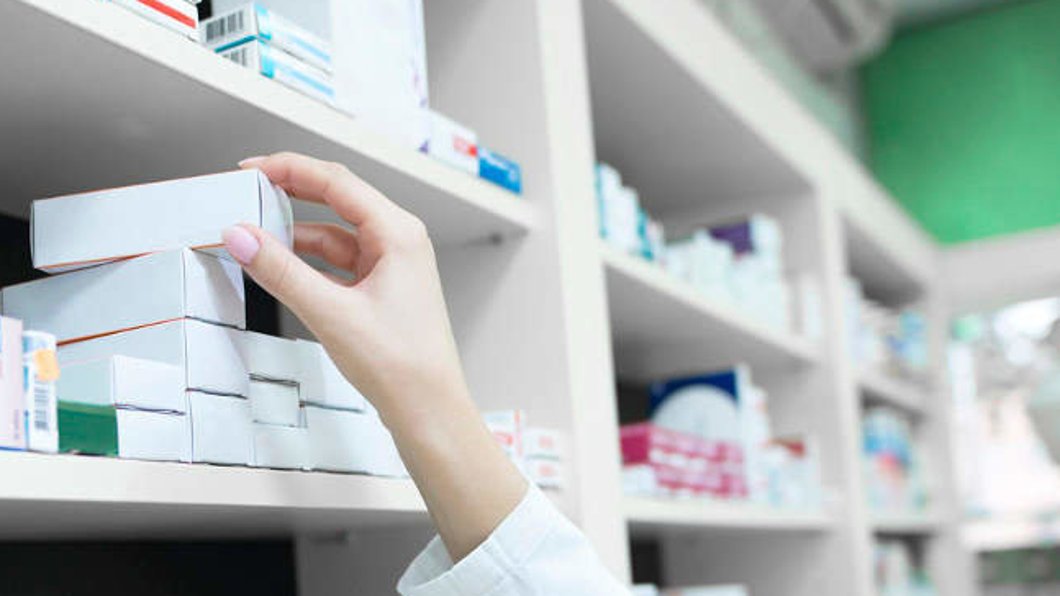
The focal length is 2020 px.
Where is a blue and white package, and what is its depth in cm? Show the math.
Position in the image: (266, 33)
Edge pixels: (205, 20), (331, 51)
Apparent size = √((331 − 205)² + (51 − 20)²) = 130 px
Real size ≈ 7.4 cm
Distance = focal length × real size ÷ apparent size = 2020 × 7.4 ÷ 130 = 115.0 cm
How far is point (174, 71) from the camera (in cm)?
106.6
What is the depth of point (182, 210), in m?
1.07
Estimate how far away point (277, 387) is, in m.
1.12
